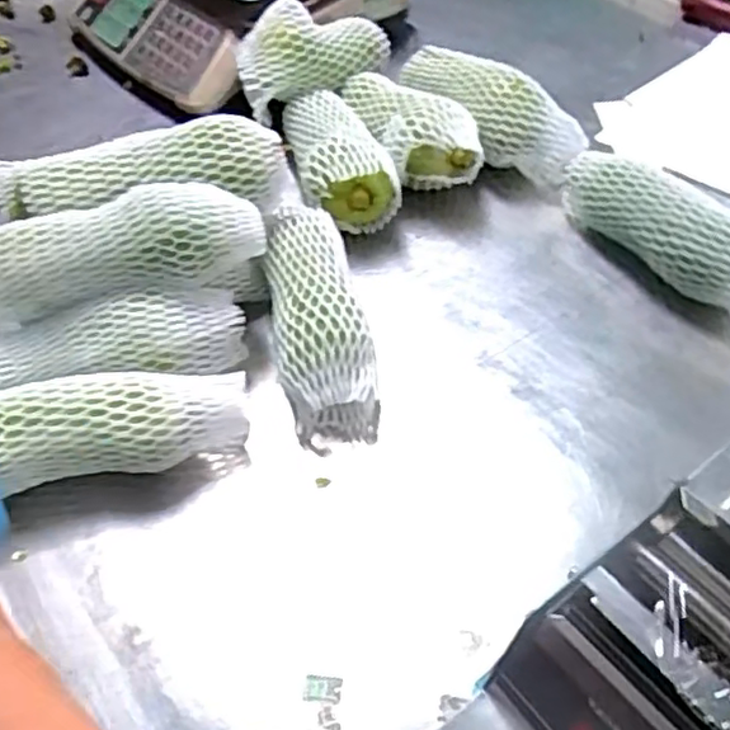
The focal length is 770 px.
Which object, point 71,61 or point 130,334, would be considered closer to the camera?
point 130,334

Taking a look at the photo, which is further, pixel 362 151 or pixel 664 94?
pixel 664 94

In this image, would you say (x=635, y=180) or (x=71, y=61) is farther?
(x=71, y=61)

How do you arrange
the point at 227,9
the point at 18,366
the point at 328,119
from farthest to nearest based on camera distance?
the point at 227,9 > the point at 328,119 > the point at 18,366

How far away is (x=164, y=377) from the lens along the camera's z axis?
1.951 ft

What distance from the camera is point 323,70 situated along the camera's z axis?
0.863m

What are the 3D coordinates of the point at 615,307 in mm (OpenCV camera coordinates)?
(225, -51, 693)

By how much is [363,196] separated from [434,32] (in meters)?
0.363

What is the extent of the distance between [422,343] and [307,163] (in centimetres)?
21.3

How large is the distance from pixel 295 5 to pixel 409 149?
0.707 ft

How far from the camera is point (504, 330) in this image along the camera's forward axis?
0.686 m

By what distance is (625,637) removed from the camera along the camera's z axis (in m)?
0.332

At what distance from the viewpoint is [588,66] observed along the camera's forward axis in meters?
0.948

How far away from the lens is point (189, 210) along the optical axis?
61.1cm

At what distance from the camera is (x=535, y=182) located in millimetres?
798

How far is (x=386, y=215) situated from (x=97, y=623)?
0.453 meters

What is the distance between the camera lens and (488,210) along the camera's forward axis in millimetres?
797

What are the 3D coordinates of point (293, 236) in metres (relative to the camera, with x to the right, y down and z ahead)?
(-0.063, -0.113, 0.683)

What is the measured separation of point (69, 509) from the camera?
60.4 centimetres

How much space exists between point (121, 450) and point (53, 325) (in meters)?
0.122

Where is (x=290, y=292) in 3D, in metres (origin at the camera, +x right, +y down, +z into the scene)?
(-0.062, -0.060, 0.639)

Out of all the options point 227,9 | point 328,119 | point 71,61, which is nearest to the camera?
point 328,119

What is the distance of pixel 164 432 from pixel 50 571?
0.127 meters
